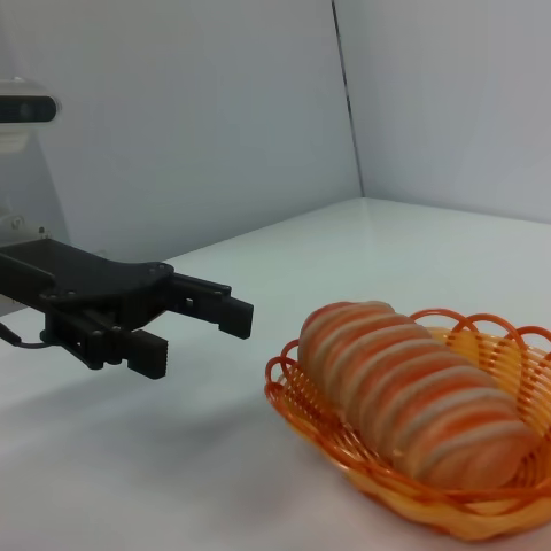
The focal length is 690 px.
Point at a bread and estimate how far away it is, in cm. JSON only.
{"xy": [434, 416], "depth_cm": 32.1}
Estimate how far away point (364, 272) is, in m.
0.683
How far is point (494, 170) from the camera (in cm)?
73.3
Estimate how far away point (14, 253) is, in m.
0.400
